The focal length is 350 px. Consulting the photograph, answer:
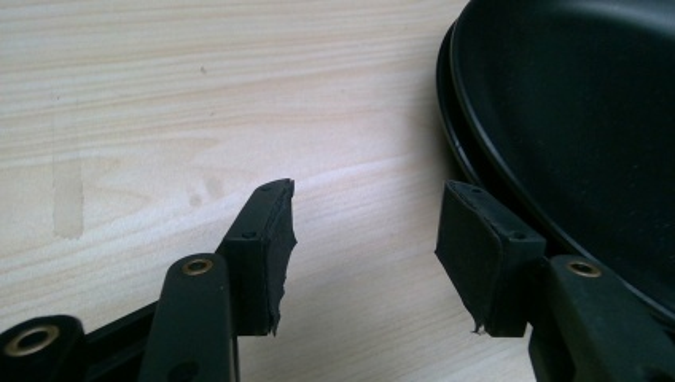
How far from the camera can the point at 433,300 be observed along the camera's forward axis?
133 mm

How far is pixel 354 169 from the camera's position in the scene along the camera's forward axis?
0.158 m

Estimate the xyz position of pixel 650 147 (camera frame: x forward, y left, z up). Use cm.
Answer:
(16.8, -15.4, 2.2)

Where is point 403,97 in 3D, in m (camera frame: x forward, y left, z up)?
(0.185, -0.035, 0.050)

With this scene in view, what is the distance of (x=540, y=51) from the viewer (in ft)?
0.603

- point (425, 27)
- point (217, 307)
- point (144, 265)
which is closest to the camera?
point (217, 307)

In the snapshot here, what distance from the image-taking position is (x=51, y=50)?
169 millimetres

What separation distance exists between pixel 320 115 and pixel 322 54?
0.045 metres

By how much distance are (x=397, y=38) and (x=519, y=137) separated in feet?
0.331

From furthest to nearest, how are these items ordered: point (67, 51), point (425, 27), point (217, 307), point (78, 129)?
1. point (425, 27)
2. point (67, 51)
3. point (78, 129)
4. point (217, 307)

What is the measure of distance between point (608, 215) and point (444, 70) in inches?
3.55

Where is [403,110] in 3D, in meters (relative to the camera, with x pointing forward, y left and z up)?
(0.180, -0.034, 0.042)

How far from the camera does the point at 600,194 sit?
0.144 meters

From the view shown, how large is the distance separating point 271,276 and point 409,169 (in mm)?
102

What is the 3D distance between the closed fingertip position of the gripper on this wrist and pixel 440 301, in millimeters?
50

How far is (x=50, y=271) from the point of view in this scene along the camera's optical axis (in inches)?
4.71

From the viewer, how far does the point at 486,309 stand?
77 millimetres

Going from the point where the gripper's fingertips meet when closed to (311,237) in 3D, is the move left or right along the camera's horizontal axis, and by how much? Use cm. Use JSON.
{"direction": "left", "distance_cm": 2.0}

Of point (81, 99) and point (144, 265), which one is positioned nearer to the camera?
point (144, 265)

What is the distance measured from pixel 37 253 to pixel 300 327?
0.097 m

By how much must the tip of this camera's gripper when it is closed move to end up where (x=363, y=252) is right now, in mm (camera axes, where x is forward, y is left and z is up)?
(25, -1, -17)

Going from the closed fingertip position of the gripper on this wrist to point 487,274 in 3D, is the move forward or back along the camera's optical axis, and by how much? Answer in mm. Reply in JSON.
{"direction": "back", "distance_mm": 37}

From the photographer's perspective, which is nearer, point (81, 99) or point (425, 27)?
point (81, 99)

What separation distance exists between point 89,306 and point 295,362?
0.236ft

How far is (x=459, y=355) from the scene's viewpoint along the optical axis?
12.4 centimetres

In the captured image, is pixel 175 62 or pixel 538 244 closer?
pixel 538 244

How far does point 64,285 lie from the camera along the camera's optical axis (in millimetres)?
118
